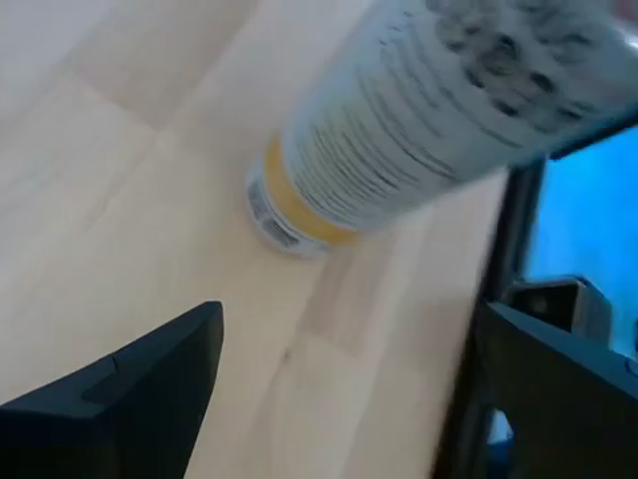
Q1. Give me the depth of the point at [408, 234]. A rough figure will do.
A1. 232mm.

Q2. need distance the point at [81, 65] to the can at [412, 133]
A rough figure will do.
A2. 146mm.

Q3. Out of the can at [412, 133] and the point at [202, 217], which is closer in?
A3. The can at [412, 133].

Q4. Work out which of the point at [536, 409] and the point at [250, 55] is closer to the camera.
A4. The point at [536, 409].

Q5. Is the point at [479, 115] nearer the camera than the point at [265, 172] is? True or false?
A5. True.

